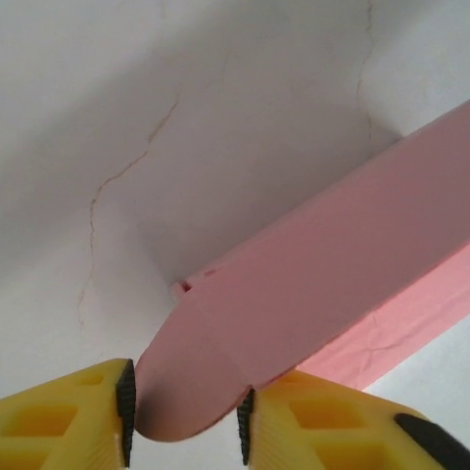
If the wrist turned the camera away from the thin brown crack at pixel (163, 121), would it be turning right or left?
right
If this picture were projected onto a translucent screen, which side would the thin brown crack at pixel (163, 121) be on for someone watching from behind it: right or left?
right
